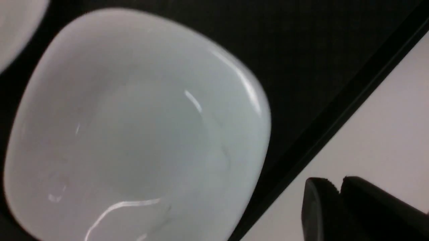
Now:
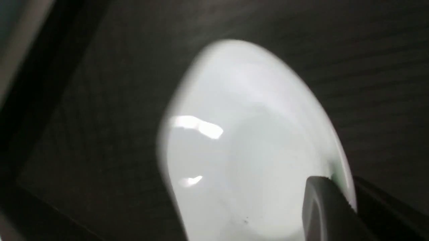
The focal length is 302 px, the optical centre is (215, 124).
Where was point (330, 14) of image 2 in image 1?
out of view
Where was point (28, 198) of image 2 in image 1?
out of view
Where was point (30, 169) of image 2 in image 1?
out of view
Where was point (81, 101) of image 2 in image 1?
out of view
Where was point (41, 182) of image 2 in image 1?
out of view
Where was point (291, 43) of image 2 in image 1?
out of view
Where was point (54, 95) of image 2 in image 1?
out of view
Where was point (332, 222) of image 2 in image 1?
on the gripper
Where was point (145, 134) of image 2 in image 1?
out of view
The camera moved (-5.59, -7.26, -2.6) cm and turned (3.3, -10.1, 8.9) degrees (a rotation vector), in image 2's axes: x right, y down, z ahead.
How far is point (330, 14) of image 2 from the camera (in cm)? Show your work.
Same point in image 1: out of view, so can't triangulate
Depth ≈ 19.3 cm
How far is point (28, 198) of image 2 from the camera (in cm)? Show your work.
Same point in image 1: out of view, so can't triangulate
Depth ≈ 22.4 cm
